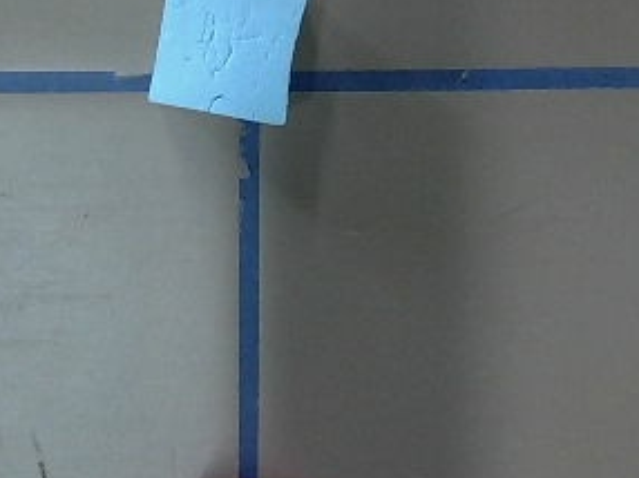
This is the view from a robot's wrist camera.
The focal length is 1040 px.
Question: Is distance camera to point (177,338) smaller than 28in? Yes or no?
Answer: yes

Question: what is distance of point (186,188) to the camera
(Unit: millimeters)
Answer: about 497mm

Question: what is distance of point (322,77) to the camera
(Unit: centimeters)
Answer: about 49.2cm

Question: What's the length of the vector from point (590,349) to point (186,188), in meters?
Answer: about 0.214m

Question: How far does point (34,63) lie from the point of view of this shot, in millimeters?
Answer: about 476mm

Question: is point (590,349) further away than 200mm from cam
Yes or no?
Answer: yes

